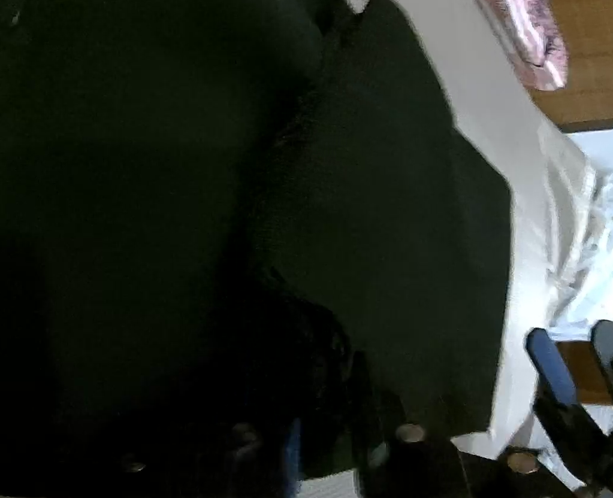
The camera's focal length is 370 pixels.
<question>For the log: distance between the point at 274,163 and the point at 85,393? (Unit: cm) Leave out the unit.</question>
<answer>9.4</answer>
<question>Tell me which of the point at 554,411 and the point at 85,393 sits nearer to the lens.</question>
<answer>point at 85,393</answer>
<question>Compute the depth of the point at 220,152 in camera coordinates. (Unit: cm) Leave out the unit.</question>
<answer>11.3</answer>
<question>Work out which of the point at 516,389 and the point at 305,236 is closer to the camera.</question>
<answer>point at 305,236</answer>
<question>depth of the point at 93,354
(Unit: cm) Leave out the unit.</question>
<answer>8.5</answer>
